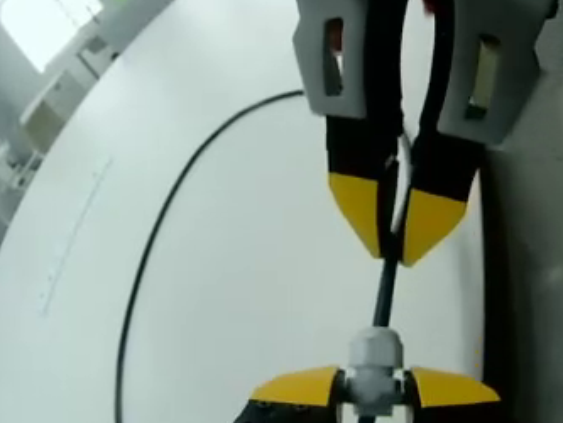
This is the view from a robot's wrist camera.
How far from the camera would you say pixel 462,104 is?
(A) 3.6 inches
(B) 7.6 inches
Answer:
A
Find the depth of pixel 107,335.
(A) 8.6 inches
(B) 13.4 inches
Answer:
B
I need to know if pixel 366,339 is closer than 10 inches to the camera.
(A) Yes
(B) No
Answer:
A
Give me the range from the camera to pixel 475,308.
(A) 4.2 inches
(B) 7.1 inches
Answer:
B
